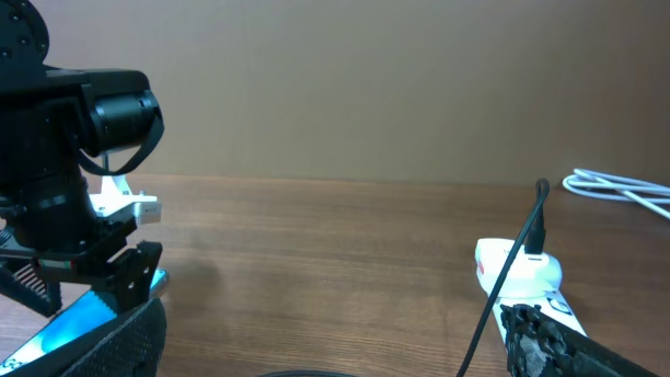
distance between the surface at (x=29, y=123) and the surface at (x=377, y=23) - 45.3 centimetres.
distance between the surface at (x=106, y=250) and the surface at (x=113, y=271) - 2.3 centimetres.
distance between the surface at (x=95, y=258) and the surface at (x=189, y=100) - 41.2 centimetres.
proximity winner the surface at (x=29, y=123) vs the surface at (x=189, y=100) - The surface at (x=29, y=123).
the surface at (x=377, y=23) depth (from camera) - 54.0 centimetres.
